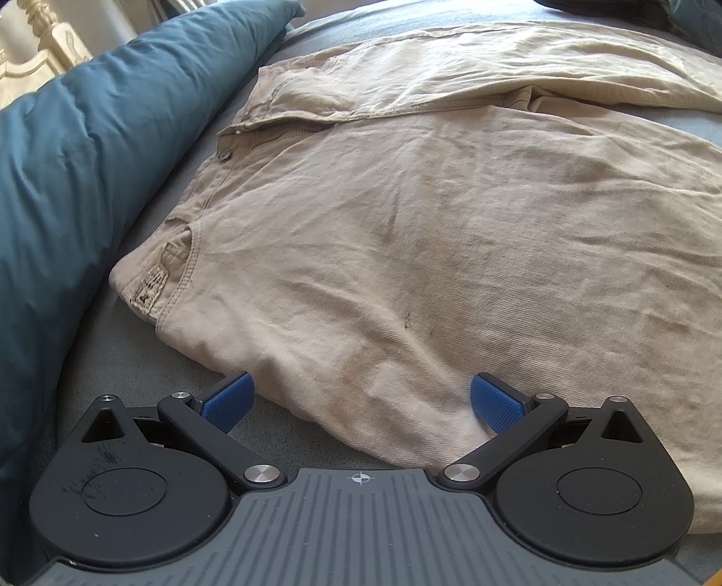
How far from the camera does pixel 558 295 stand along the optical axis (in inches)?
5.61

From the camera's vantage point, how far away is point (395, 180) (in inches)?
8.07

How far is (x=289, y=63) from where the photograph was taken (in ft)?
1.273

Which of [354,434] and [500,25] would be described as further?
[500,25]

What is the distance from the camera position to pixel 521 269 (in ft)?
0.507

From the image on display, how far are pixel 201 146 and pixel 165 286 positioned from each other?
226mm

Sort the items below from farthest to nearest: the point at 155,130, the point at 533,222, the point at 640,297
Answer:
1. the point at 155,130
2. the point at 533,222
3. the point at 640,297

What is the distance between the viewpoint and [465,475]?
0.063m

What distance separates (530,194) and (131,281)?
11.47 inches

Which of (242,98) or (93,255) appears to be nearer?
(93,255)

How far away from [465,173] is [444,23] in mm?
382

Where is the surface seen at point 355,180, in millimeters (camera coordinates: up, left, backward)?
(76, 6, -215)

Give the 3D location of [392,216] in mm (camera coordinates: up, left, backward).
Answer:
(47, -16, -193)

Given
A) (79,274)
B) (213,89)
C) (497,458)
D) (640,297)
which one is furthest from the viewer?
(213,89)

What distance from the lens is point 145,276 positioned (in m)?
0.227

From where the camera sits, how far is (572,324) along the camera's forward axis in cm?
13.5

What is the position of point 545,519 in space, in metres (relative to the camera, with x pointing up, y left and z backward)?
(-0.041, -0.033, -0.046)

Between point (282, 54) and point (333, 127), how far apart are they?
41.3cm

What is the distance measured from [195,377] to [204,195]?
0.175 meters

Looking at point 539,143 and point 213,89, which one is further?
point 213,89

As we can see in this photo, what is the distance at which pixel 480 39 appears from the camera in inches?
11.94

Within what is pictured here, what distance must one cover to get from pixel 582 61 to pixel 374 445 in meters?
0.383

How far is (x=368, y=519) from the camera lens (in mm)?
52
